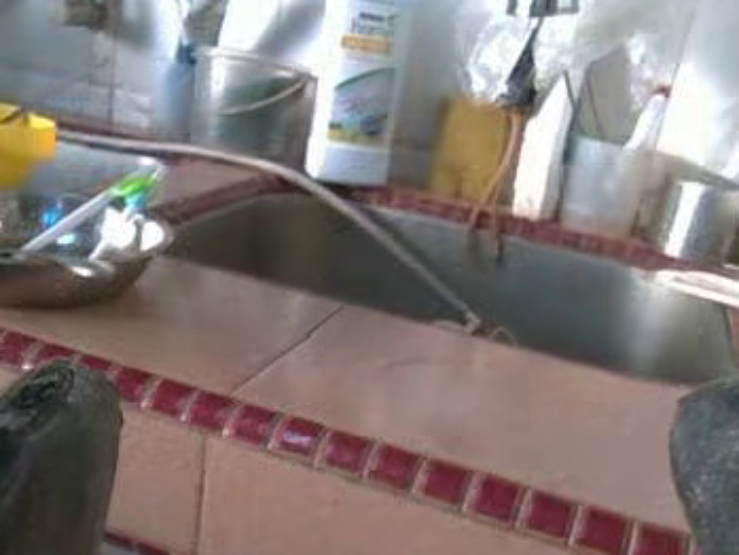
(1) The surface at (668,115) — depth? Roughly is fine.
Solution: It's roughly 78 centimeters from the lens.
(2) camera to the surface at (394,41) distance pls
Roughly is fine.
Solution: Its depth is about 78 centimeters.
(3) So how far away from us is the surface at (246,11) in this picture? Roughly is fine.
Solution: Estimated at 90 centimeters.
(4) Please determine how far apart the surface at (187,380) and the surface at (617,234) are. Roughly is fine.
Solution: They're about 52 centimeters apart.
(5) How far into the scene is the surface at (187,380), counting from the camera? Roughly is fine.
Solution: Approximately 36 centimeters.
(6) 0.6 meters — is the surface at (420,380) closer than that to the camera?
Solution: Yes
